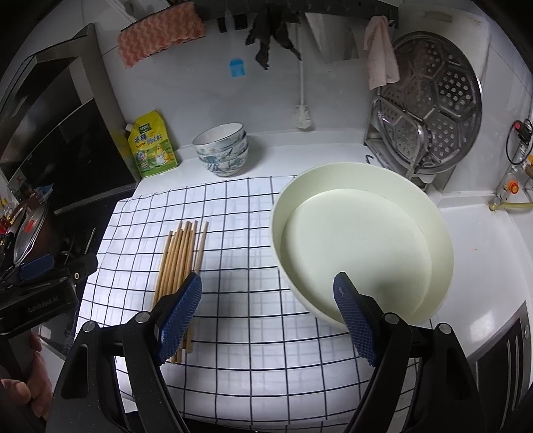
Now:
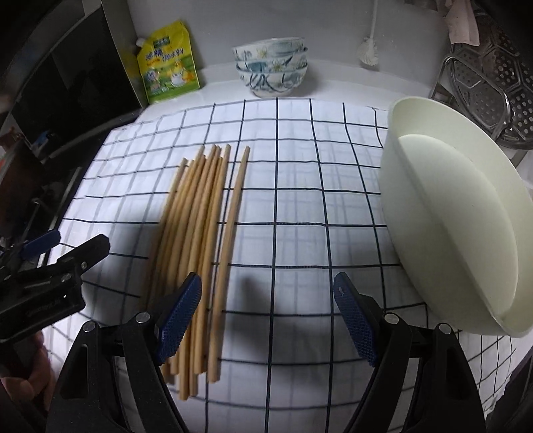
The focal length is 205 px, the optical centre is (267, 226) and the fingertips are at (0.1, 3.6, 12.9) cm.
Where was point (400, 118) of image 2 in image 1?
[306, 184]
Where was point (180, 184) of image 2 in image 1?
[169, 247]
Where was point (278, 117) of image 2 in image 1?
[226, 196]
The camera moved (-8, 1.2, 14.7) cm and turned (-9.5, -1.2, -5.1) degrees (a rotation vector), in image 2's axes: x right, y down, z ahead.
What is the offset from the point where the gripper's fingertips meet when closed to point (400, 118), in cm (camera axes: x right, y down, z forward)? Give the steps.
In image 1: (306, 184)
Lens distortion: too large to triangulate
Depth by eye: about 17.2 cm
Right of the camera: about 15.0 cm
Down from the camera: about -12.3 cm
Offset = (right, down, depth) - fingertips = (15.0, -12.3, 17.2) - (0.1, 3.6, 12.9) = (14.9, -15.9, 4.3) cm
Between the fingers? no
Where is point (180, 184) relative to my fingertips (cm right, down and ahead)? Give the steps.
In image 1: (169, 247)
Lens distortion: too large to triangulate
Depth by eye: about 21.2 cm
Right of the camera: about -9.7 cm
Down from the camera: about -4.8 cm
Offset = (right, down, depth) - fingertips = (-9.7, -4.8, 21.2) - (0.1, 3.6, 12.9) = (-9.8, -8.4, 8.3) cm
Between the fingers? no
